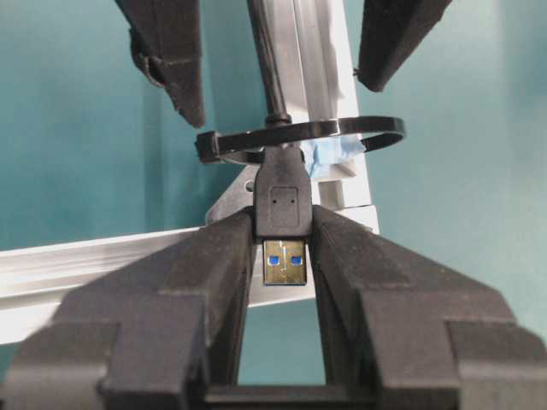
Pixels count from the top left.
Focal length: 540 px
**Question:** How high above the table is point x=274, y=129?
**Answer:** 83 mm

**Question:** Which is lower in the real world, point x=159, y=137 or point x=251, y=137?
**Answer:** Point x=159, y=137

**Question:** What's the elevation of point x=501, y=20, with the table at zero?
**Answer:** 0 mm

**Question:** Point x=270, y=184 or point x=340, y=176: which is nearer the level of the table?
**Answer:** Point x=340, y=176

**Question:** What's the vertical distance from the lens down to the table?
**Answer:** 217 mm

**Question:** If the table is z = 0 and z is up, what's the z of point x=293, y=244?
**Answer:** 85 mm

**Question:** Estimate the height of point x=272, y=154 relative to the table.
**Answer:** 82 mm

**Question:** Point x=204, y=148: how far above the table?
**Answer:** 80 mm

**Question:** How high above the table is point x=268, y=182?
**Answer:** 83 mm

